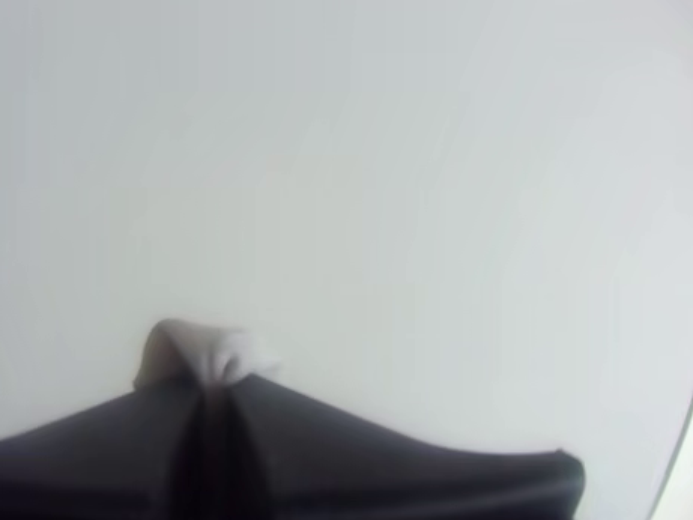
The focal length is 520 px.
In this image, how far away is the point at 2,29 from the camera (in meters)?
0.32

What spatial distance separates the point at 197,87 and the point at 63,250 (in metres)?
0.17

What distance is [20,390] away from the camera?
35.8 centimetres

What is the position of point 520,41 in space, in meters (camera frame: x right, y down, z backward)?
(0.190, -0.217, -0.479)

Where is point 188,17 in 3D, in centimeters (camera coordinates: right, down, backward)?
(-12.0, -19.8, -37.1)

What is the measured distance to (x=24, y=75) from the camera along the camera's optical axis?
332mm

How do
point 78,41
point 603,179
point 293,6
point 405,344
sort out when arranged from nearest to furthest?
point 78,41, point 293,6, point 405,344, point 603,179

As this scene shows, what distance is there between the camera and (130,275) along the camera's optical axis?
14.97 inches

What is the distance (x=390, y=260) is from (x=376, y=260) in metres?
0.01

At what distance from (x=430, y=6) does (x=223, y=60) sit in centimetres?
20.5

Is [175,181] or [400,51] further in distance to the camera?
[400,51]

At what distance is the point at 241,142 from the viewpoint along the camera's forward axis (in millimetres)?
397

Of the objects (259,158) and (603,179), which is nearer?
(259,158)

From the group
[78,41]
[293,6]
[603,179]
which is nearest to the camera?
[78,41]

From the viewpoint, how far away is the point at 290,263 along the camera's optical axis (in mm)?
422

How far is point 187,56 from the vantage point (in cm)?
37.5

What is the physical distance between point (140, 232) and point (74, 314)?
0.09m

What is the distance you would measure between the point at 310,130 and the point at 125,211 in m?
0.16

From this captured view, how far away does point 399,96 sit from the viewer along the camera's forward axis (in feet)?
1.44

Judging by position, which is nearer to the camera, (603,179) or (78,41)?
(78,41)

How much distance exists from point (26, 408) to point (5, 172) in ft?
0.66

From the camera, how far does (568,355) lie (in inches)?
21.29

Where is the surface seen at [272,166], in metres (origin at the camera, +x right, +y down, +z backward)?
(-0.058, -0.076, -0.408)
